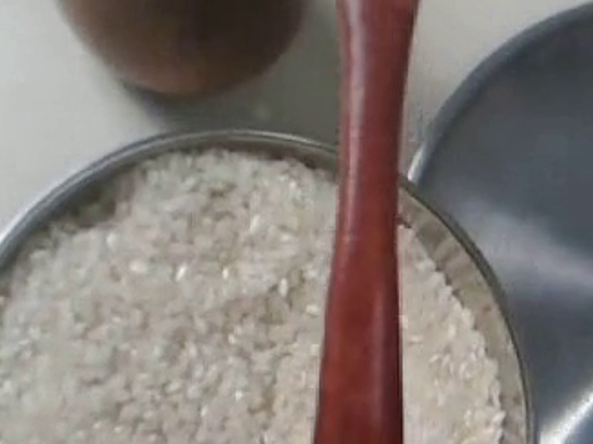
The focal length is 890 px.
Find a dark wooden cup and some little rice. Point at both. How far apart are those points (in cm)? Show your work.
Dark wooden cup: pixel (176, 35), depth: about 21.9 cm
Little rice: pixel (144, 354), depth: about 20.9 cm
Gap in the image plane: about 7.8 cm
Depth gap = 21.9 - 20.9 = 1.0 cm
Total distance = sqrt(gap in the image plane^2 + depth gap^2) = sqrt(7.8^2 + 1.0^2) = 7.9 cm
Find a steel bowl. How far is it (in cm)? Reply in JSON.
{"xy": [466, 272], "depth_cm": 22.6}
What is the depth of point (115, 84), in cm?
27.3
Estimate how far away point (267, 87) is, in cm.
28.3
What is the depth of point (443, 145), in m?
0.278
